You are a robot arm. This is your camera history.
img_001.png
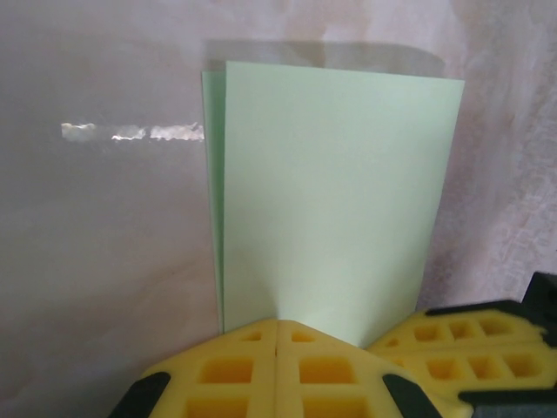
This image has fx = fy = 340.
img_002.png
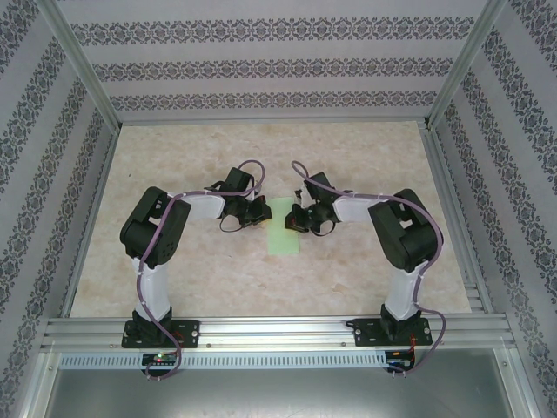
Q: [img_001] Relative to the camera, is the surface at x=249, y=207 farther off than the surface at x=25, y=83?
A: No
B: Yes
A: B
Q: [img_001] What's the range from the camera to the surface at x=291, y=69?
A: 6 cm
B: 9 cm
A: A
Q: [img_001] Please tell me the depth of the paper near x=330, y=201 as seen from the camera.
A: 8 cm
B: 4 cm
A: A
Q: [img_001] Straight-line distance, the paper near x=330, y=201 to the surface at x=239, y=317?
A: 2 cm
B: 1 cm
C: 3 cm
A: C
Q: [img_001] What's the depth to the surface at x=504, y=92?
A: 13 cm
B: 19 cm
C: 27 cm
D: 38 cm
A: A
